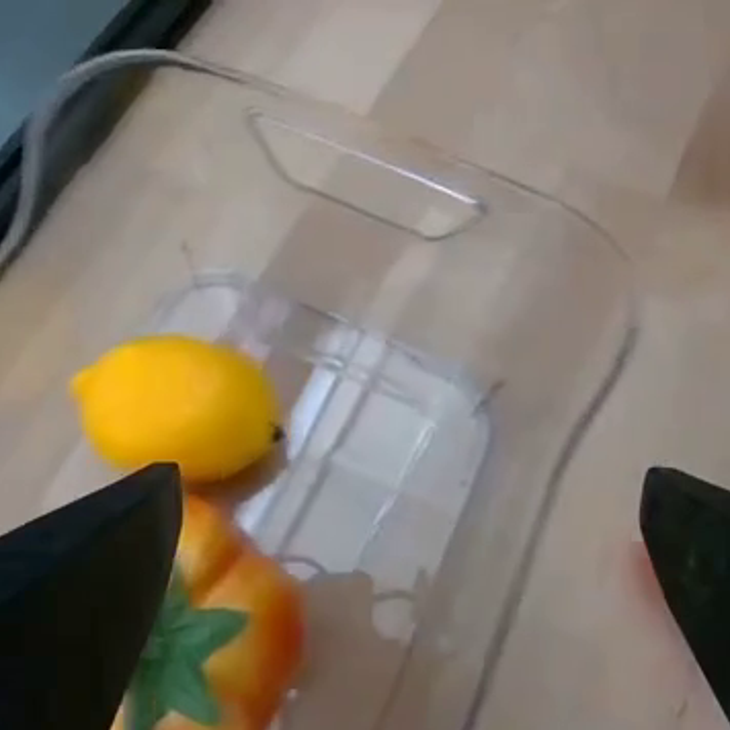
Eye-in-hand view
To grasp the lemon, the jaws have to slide left.
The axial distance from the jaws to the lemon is 4.0 inches.
